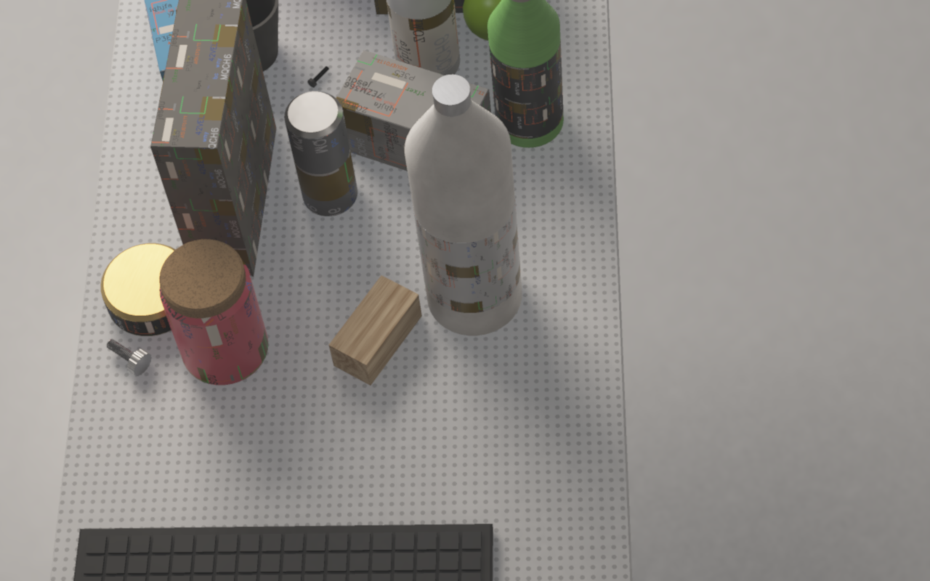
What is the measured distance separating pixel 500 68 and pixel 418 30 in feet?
0.35

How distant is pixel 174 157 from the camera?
1.76 metres

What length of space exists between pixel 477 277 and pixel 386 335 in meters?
0.11

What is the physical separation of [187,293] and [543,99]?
39.2 centimetres

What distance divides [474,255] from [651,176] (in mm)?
1138

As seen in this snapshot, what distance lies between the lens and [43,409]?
2727 mm

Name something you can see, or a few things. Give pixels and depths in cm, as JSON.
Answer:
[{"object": "can", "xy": [321, 152], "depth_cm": 185.9}]

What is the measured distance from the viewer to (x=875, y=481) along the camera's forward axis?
8.513 ft

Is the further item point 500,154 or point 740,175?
point 740,175

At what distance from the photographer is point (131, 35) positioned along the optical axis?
208.3cm

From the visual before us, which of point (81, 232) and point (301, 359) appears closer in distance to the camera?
point (301, 359)

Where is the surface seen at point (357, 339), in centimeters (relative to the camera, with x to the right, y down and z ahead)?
(-9.6, 4.4, 183.4)

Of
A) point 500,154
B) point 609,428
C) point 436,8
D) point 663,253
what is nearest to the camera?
point 500,154

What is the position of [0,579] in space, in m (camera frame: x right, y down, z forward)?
(-0.587, 0.365, 2.601)

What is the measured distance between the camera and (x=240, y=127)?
1.84 metres

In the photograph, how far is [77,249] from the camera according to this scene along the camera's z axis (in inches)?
112.52

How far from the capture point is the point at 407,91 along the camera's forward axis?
1.93m

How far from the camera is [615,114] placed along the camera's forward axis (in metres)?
2.92
